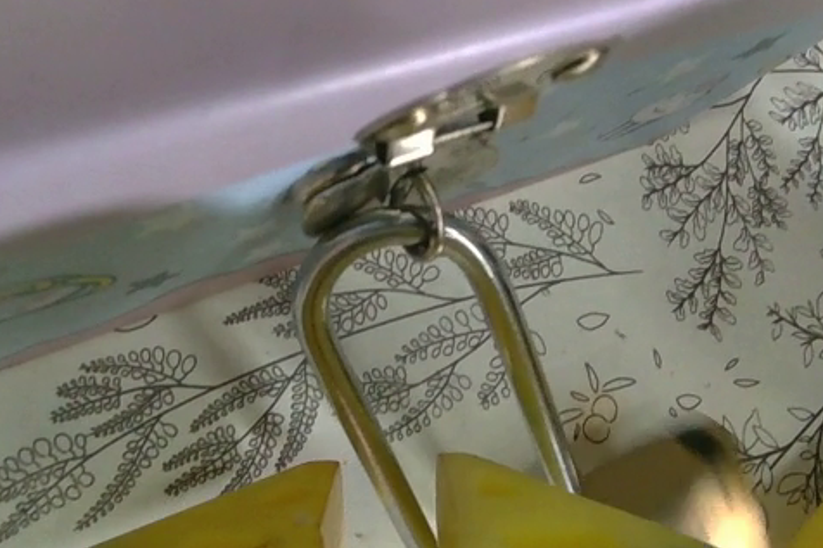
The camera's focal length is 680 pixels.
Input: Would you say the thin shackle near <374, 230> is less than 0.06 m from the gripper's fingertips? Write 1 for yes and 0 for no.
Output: 1
